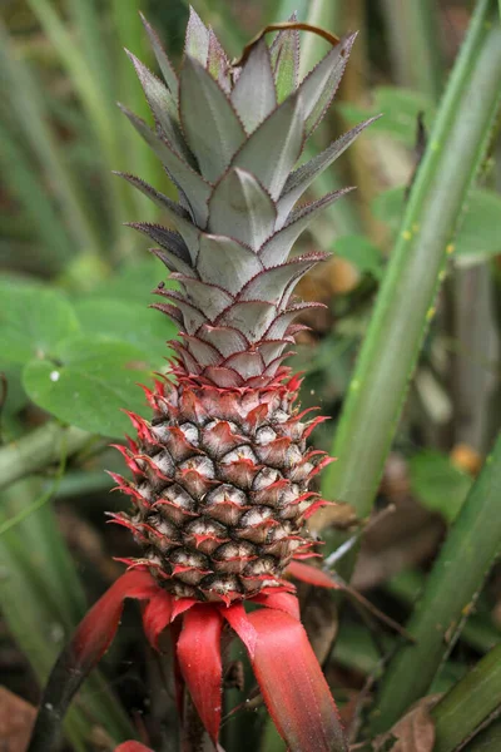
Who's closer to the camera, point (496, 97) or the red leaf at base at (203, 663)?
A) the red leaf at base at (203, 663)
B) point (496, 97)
A

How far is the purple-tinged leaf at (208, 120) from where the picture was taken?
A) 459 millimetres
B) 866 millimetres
A

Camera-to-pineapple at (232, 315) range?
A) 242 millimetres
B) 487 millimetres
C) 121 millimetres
B

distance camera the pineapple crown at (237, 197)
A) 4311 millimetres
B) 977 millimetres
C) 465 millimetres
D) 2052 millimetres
C

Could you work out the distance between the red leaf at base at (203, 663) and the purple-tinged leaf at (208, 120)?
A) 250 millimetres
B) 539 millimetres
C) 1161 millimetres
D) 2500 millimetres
A

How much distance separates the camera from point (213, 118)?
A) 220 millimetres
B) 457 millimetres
B

